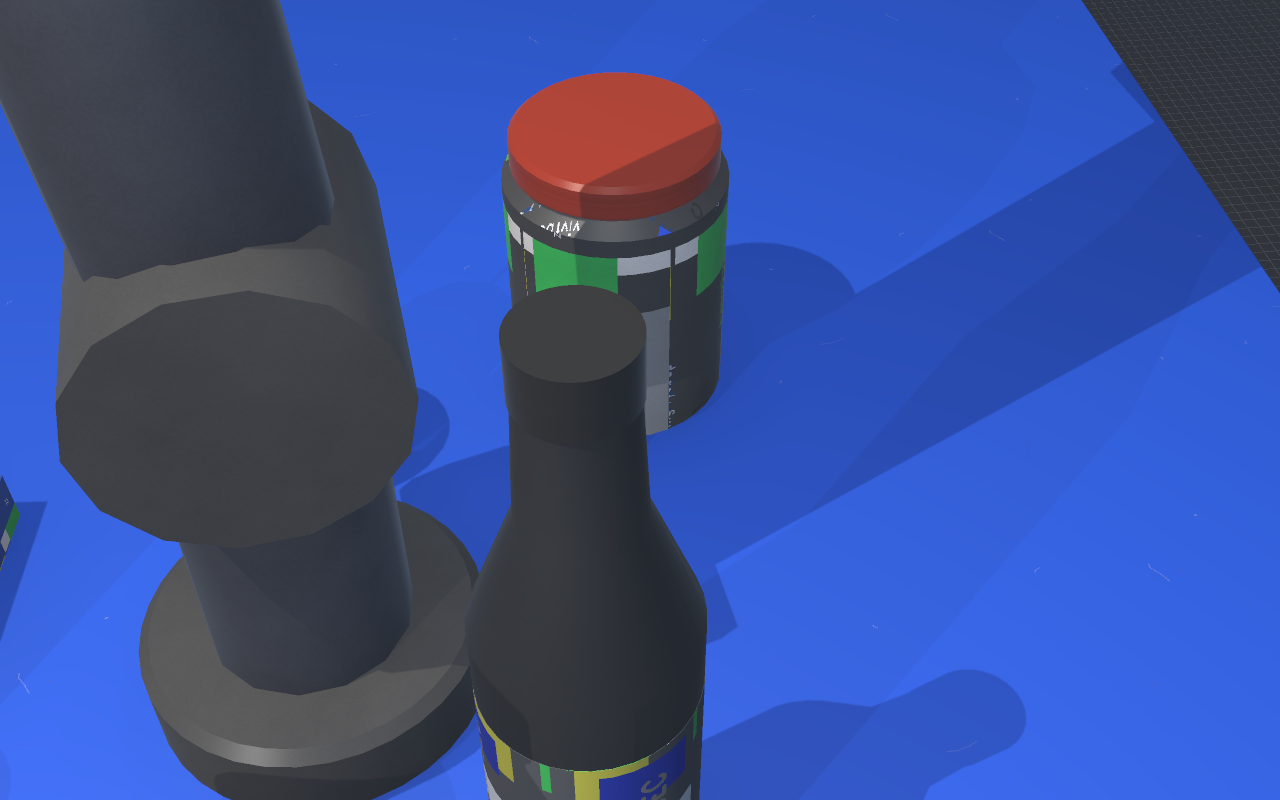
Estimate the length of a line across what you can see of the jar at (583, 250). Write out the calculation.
True span ~ 8.2 cm
Endpoints: (507, 247), (724, 257)
Span in the image = sqrt((724 - 507)**2 + (257 - 247)**2) = 217 px
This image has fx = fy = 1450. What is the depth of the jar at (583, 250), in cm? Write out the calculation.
Distance = focal length * true span / span in the image = 1450 * 8.2 / 217 = 54.8 cm
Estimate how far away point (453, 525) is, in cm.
56.2
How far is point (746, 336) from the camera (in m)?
0.64
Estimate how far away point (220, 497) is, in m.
0.38
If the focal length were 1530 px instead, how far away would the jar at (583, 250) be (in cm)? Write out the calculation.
Distance = focal length * true span / span in the image = 1530 * 8.2 / 217 = 57.8 cm
